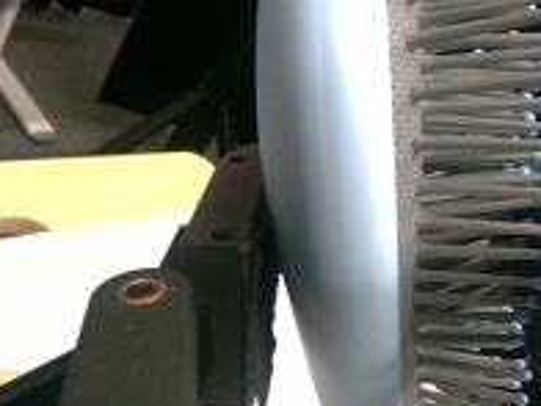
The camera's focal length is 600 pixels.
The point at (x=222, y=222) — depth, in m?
0.082
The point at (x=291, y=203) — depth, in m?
0.074
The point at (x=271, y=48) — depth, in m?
0.071
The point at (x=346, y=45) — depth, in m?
0.067
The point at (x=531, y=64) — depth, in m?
0.081
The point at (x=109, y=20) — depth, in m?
2.393
